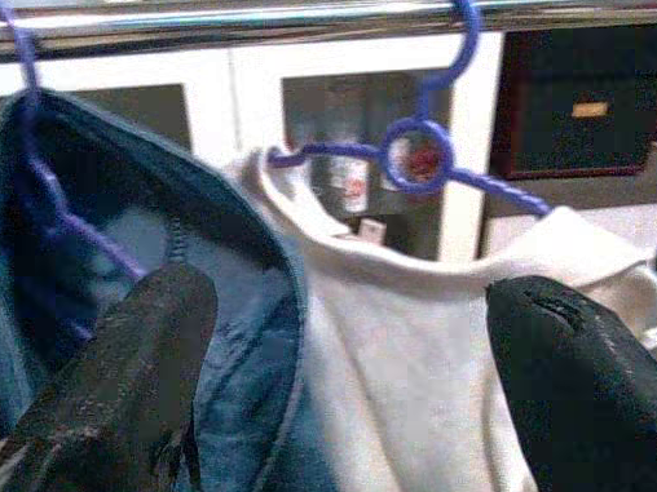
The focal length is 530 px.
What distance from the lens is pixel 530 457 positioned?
0.277 ft

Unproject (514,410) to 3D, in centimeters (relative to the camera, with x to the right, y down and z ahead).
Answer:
(3.2, 2.8, 9.1)

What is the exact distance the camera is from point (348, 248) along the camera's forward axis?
0.301m

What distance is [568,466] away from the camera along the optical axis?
0.247ft

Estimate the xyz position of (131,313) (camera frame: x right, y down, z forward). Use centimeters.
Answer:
(-2.9, 1.0, 7.5)

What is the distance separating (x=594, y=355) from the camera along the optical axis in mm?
71

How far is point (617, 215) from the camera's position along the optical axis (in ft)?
3.058

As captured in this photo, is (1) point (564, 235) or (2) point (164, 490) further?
(1) point (564, 235)

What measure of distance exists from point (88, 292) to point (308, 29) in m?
0.166

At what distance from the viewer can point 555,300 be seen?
0.085 metres

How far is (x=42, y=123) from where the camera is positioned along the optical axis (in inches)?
8.97

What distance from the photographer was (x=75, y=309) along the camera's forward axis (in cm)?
26.1

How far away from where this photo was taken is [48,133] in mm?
232

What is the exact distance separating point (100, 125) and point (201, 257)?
0.245 feet

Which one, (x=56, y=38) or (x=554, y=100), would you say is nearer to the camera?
(x=56, y=38)

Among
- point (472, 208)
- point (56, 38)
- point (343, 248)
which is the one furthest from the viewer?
point (472, 208)

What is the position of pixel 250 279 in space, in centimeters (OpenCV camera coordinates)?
(-3.7, 1.6, 24.6)

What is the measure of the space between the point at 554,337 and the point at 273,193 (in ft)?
0.829

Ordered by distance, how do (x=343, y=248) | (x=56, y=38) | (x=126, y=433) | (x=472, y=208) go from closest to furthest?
1. (x=126, y=433)
2. (x=56, y=38)
3. (x=343, y=248)
4. (x=472, y=208)

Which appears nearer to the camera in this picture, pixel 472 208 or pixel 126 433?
pixel 126 433

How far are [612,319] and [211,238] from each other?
0.656 ft

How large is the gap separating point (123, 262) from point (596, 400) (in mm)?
223

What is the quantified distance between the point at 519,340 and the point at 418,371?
21.7 cm
